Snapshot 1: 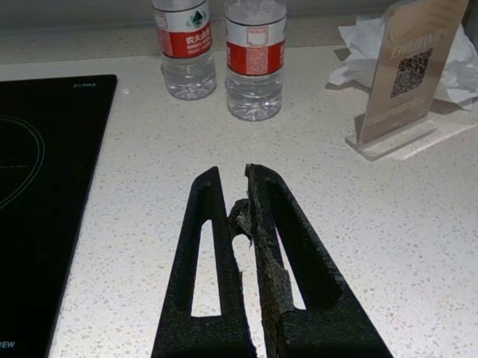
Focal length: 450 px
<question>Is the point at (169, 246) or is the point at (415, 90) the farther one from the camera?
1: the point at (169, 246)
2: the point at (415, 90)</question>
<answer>2</answer>
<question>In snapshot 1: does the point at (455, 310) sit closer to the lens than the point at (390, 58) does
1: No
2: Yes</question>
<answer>2</answer>
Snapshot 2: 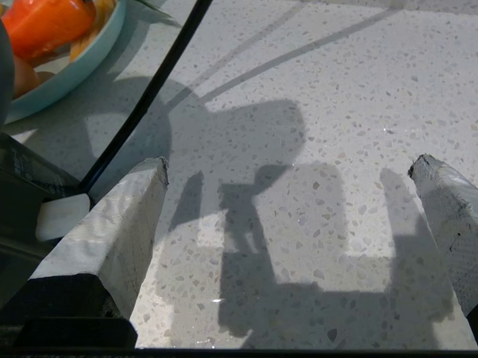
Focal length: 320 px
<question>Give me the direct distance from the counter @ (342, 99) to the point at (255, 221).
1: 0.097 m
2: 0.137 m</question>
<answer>1</answer>
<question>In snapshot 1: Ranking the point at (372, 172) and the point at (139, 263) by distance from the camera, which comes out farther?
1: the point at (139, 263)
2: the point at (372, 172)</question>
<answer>2</answer>
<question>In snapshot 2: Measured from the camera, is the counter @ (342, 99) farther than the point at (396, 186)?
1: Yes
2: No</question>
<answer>1</answer>
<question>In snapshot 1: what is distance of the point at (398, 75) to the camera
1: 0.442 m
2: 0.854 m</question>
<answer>1</answer>
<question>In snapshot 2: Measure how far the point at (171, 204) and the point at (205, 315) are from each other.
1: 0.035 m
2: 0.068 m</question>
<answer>2</answer>
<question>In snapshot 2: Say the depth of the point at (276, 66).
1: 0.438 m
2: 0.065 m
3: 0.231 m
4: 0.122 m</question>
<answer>3</answer>
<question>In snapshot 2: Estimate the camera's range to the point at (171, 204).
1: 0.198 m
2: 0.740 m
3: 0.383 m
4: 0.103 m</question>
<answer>1</answer>
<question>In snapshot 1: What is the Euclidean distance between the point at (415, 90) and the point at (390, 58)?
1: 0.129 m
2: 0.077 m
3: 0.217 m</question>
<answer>2</answer>
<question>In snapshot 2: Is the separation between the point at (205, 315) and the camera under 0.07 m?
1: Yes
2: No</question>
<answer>2</answer>
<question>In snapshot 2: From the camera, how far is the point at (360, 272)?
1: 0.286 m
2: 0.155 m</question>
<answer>2</answer>
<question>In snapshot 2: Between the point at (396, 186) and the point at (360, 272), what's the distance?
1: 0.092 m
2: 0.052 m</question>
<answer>2</answer>
